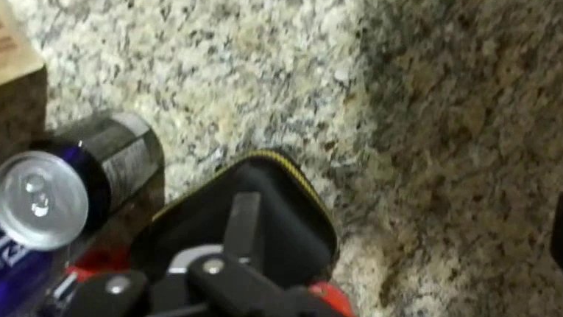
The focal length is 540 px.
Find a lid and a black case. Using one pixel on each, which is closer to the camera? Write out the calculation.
Lid: at (37, 188), depth ≈ 30.0 cm
Black case: at (188, 225), depth ≈ 39.5 cm
Comparison: 30.0 < 39.5
Closer: lid
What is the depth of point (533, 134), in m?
0.401
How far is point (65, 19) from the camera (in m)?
0.394
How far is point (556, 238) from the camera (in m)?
0.162
